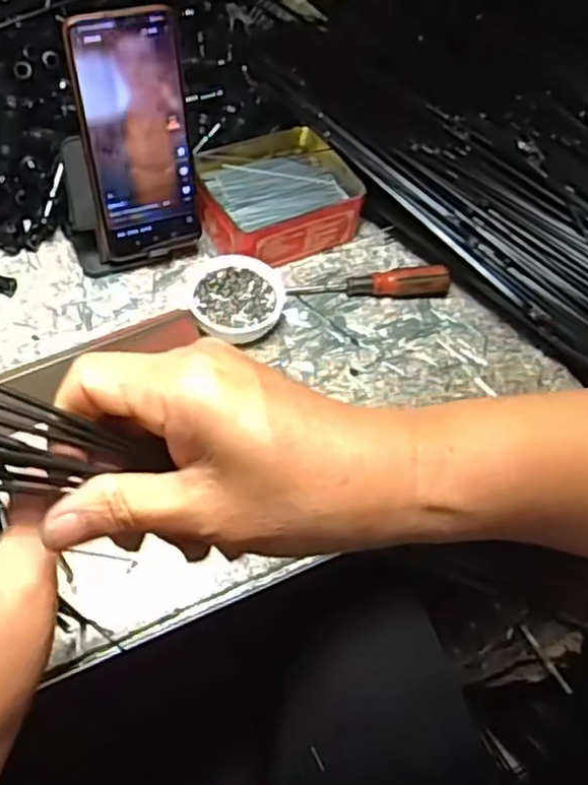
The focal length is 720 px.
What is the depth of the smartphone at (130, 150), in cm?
51.3
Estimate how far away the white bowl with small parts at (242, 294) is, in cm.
54.6
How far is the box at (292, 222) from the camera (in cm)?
59.8
